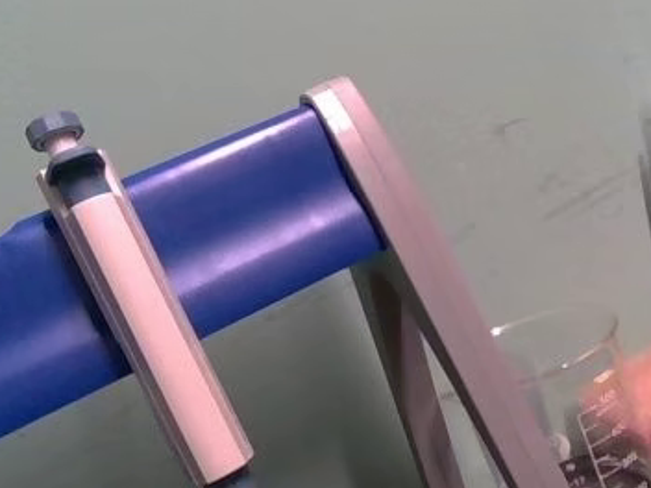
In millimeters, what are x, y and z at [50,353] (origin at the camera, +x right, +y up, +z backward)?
(-94, -38, -258)

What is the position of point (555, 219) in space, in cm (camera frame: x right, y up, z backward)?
(16.2, 1.7, -50.3)

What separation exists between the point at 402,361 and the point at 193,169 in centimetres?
18.3

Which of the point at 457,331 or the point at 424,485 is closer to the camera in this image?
the point at 457,331

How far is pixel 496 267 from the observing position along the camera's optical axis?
1.603ft

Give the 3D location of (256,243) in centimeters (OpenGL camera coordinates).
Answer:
(-2.5, 0.0, -27.5)

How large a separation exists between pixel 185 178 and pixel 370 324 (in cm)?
16.6

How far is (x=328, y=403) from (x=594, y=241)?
23.0cm

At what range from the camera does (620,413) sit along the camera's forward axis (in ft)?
1.271

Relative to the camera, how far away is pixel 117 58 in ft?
1.357

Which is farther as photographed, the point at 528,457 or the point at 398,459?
the point at 398,459

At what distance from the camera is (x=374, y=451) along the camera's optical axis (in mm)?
451

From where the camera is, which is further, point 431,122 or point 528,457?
point 431,122

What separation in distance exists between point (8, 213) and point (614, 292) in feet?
1.321

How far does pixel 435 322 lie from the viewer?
0.304 metres

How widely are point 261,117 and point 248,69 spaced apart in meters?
0.028

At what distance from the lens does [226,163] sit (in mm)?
279

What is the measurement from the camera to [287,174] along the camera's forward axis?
0.285m

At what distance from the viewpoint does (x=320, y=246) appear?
0.285 metres

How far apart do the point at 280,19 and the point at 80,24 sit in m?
0.109

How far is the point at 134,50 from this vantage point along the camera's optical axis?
41.6cm
